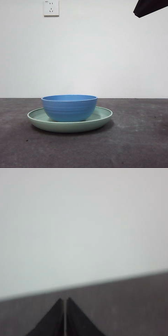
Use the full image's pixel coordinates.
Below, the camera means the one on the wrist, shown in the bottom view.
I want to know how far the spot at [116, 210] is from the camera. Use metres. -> That's 0.724 m.
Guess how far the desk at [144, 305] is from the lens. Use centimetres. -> The camera is 64.1 cm from the desk at [144, 305].
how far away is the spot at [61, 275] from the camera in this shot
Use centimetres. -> Looks like 76.2 cm.
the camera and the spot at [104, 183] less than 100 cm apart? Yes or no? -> Yes
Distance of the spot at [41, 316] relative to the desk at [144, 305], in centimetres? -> approx 31.4 cm
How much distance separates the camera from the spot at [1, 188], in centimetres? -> Roughly 63.8 cm from the viewpoint.
